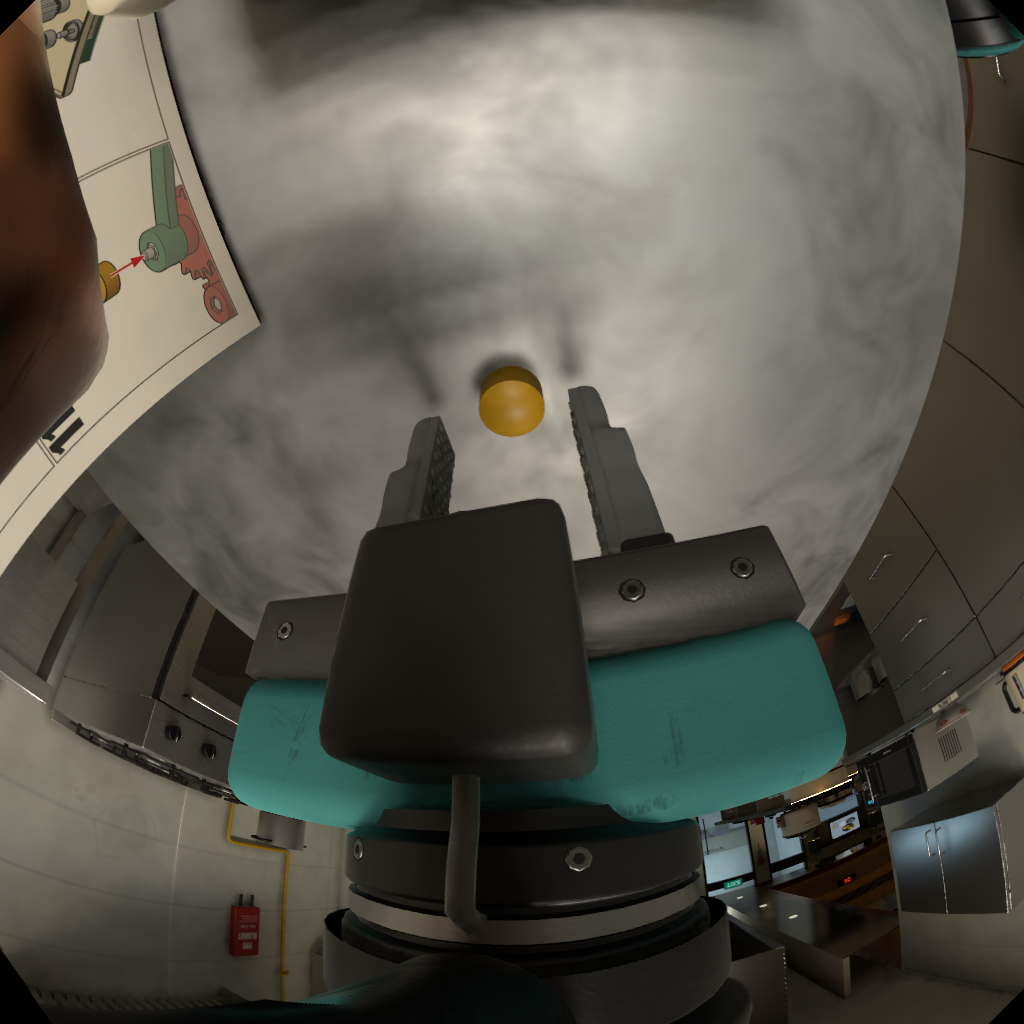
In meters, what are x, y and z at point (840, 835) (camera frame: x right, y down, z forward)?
(5.824, 5.736, 4.229)

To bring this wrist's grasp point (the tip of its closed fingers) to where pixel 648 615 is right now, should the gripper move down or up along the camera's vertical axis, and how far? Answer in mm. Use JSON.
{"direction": "down", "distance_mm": 50}

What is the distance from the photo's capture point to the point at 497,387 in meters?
0.154

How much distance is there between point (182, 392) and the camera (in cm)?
15.6

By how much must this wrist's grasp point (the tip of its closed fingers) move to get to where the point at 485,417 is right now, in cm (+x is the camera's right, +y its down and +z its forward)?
(-0.9, -0.3, 0.6)

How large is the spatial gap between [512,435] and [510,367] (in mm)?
28

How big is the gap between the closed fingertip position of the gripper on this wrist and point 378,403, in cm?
6.0

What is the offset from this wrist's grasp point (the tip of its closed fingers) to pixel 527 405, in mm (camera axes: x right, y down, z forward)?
(7, -7, 0)

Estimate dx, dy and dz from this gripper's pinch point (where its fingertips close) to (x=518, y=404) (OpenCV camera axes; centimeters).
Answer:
(0.4, -0.7, 0.0)

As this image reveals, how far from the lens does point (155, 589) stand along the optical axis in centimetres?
95.3

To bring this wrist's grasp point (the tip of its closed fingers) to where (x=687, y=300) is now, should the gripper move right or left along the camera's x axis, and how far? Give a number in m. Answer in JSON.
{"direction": "right", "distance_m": 0.070}

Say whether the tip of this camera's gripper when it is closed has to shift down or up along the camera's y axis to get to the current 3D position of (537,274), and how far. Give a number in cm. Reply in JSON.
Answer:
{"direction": "up", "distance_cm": 5.2}

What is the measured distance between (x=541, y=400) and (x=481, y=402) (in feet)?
0.076

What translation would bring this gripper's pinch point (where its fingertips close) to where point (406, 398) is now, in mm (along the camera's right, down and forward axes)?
(-43, -15, 15)

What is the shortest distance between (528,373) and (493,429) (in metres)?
0.027

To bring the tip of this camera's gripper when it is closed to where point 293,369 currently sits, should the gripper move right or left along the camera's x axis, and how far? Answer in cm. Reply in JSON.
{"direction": "left", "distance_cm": 9.2}

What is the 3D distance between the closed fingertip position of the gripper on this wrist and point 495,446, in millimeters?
35

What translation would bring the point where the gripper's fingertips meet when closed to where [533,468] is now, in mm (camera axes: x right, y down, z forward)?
(12, 13, 44)

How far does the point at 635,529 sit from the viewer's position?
0.094 metres

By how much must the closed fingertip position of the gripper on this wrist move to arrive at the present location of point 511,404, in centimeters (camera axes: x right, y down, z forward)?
(0.1, -0.7, 0.0)
